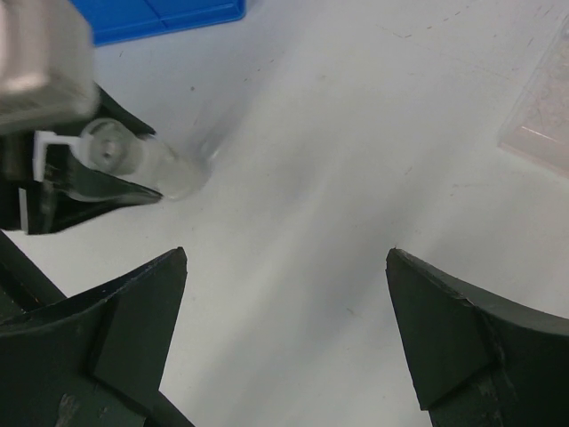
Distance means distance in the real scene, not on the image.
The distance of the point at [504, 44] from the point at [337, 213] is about 20.4 centimeters.
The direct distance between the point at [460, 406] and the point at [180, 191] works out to 25.9 centimeters.
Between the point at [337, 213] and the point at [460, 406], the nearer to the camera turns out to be the point at [460, 406].
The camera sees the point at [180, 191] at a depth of 29.7 centimeters.
